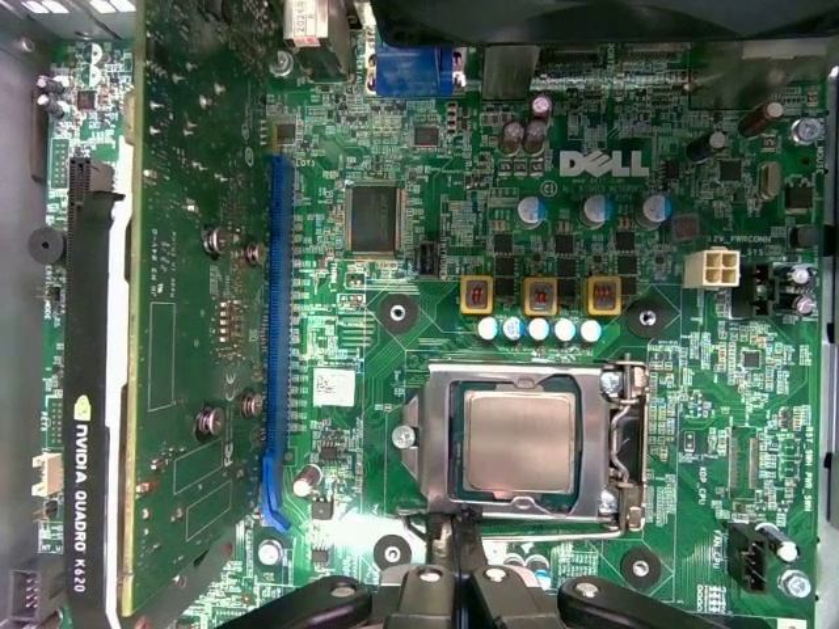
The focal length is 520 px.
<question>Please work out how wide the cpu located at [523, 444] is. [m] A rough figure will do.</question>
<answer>0.03 m.</answer>
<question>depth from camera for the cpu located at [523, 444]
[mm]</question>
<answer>153 mm.</answer>
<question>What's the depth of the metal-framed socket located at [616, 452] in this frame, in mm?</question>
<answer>153 mm.</answer>
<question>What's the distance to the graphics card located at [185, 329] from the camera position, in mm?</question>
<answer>108 mm.</answer>
